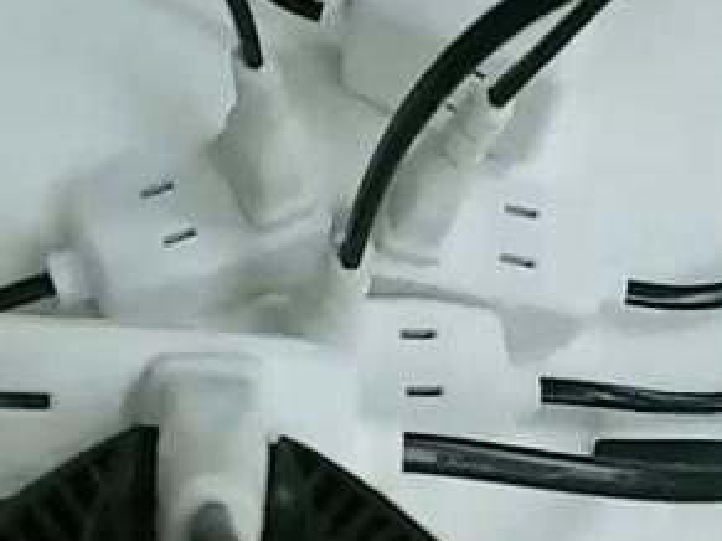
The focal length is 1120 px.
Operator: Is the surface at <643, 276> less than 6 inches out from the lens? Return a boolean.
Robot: False
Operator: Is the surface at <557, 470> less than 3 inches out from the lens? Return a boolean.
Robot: False
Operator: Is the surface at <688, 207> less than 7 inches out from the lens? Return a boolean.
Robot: False
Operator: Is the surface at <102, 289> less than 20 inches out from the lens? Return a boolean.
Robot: True
